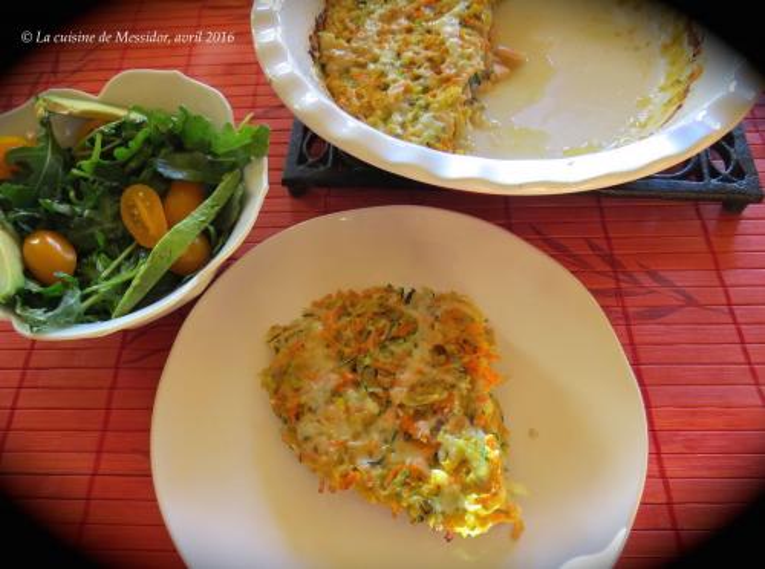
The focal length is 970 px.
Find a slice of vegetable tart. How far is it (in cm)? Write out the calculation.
Pixel: (397, 406)
Edge pixels: (305, 311), (519, 528)
Size in the image = sqrt((519 - 305)**2 + (528 - 311)**2) = 305 px
True size ~ 14.2 cm
Distance from the camera = focal length * true size / size in the image = 970 * 14.2 / 305 = 45.2 cm
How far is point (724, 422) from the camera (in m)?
0.479
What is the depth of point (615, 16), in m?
0.639
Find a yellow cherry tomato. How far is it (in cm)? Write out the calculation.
Pixel: (143, 214)
Edge pixels: (133, 184), (153, 245)
Size in the image = sqrt((153 - 133)**2 + (245 - 184)**2) = 64 px
True size ~ 3.2 cm
Distance from the camera = focal length * true size / size in the image = 970 * 3.2 / 64 = 48.5 cm
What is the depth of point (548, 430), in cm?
45.7
